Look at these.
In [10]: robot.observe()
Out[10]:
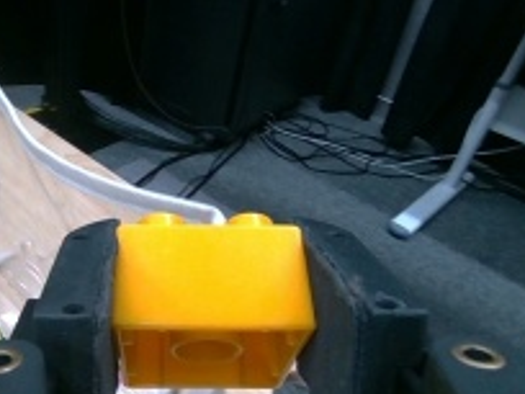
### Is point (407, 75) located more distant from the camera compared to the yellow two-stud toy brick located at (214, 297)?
Yes.

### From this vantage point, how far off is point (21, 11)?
1.47 m.

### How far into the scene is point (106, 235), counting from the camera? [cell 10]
0.10 m.

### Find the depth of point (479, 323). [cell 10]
1.52 m.

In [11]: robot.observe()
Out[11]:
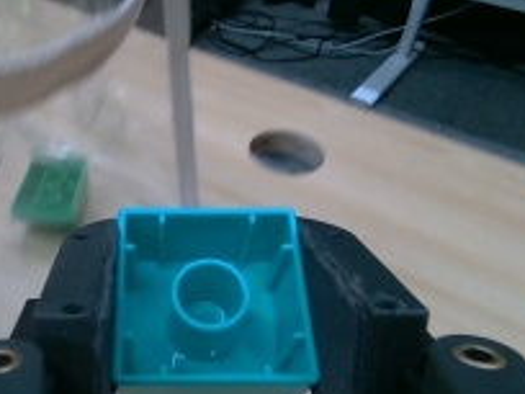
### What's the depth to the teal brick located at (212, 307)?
0.10 m.

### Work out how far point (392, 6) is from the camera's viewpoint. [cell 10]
2.03 m.

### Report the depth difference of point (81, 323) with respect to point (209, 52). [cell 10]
-1.55 m.

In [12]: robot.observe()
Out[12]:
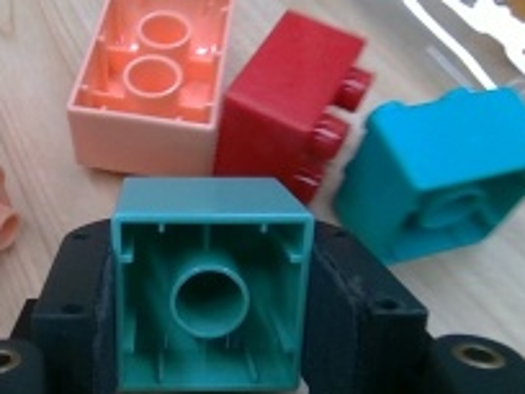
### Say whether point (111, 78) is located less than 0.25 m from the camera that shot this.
Yes.

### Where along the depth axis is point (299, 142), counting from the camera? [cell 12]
0.11 m.

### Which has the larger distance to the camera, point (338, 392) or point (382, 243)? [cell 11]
Point (382, 243).

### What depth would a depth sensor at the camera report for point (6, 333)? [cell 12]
0.11 m.

